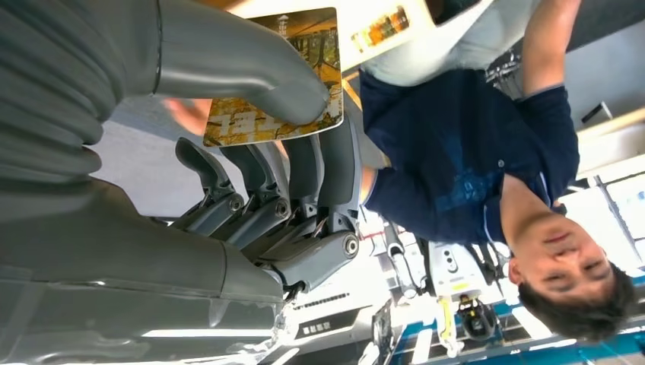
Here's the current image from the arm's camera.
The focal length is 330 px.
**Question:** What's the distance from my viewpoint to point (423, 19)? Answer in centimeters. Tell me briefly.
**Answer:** From where the picture was taken, point (423, 19) is about 30.9 centimetres away.

